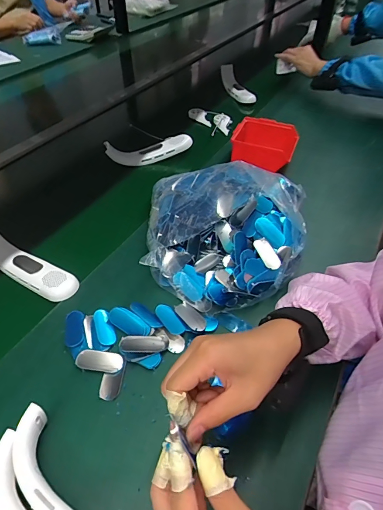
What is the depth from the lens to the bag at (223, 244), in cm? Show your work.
Edge pixels: (146, 235), (306, 235)
Actual span across the view ~ 26.3 cm
Span in the image = 306 - 146 = 160 px
Focal length ~ 340 px
Distance from the camera = focal length * actual span / span in the image = 340 * 26.3 / 160 = 55.9 cm
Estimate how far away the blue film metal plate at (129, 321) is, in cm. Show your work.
Edge pixels: (111, 309), (148, 335)
Actual span across the view ~ 6.3 cm
Span in the image = sqrt((148 - 111)**2 + (335 - 309)**2) = 45 px
Distance from the camera = focal length * actual span / span in the image = 340 * 6.3 / 45 = 47.6 cm
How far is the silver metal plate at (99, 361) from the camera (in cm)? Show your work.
Edge pixels: (76, 358), (123, 365)
Actual span across the view ~ 6.2 cm
Span in the image = sqrt((123 - 76)**2 + (365 - 358)**2) = 48 px
Distance from the camera = focal length * actual span / span in the image = 340 * 6.2 / 48 = 43.9 cm
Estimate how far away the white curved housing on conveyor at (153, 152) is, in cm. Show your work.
Edge pixels: (105, 153), (192, 144)
Actual span across the view ~ 20.8 cm
Span in the image = sqrt((192 - 105)**2 + (153 - 144)**2) = 87 px
Distance from the camera = focal length * actual span / span in the image = 340 * 20.8 / 87 = 81.3 cm
